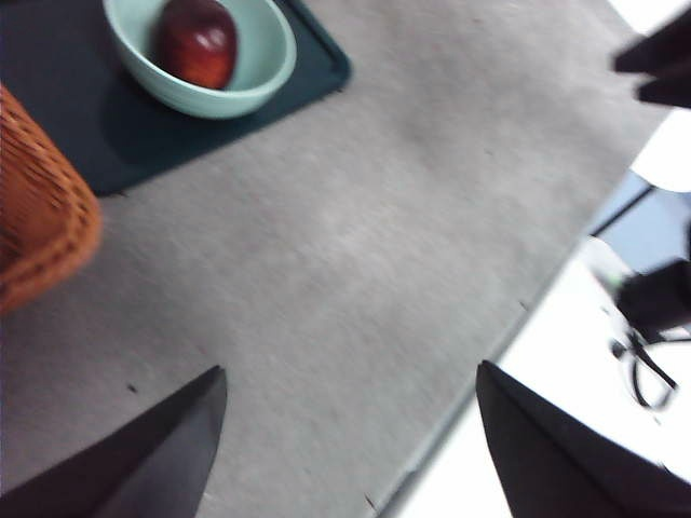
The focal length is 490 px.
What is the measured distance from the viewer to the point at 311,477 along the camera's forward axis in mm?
302

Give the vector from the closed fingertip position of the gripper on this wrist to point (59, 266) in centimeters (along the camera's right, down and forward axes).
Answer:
(-13.7, -2.7, 10.5)

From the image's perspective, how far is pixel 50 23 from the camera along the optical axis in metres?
0.338

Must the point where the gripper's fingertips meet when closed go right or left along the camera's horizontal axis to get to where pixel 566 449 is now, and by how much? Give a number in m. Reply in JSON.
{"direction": "right", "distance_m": 0.034}

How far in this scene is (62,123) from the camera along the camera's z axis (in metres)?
0.314

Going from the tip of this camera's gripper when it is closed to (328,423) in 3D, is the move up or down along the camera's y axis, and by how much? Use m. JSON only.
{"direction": "down", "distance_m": 0.077}

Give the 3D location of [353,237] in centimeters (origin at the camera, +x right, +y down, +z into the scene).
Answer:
(0.0, -1.7, 38.4)

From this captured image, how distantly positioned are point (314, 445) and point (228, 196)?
0.588ft

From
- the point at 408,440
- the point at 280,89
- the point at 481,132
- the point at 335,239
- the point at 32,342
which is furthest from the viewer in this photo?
the point at 481,132

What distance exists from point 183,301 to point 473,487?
0.780 ft

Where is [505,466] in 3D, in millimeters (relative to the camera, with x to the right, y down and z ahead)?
(32, 44, 104)

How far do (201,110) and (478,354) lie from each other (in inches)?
10.90

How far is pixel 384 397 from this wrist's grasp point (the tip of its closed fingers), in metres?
0.231

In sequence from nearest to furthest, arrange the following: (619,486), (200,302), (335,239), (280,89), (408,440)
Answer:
1. (619,486)
2. (200,302)
3. (408,440)
4. (335,239)
5. (280,89)

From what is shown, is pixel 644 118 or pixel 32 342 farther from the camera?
pixel 644 118

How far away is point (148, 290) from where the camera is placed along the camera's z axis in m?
0.301

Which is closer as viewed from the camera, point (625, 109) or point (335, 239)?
point (335, 239)

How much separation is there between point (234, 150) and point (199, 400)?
294 millimetres

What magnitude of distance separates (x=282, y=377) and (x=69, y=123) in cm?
21.3

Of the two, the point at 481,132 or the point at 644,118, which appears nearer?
the point at 481,132

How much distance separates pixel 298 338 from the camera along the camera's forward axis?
33.2cm

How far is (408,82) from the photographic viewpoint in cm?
48.7

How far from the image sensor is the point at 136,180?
1.053ft

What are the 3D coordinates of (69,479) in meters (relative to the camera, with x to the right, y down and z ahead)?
(-0.043, 0.034, 0.075)

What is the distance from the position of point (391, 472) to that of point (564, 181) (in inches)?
14.62

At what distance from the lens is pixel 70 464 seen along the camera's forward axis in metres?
0.079

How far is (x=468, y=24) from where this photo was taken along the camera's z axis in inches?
22.66
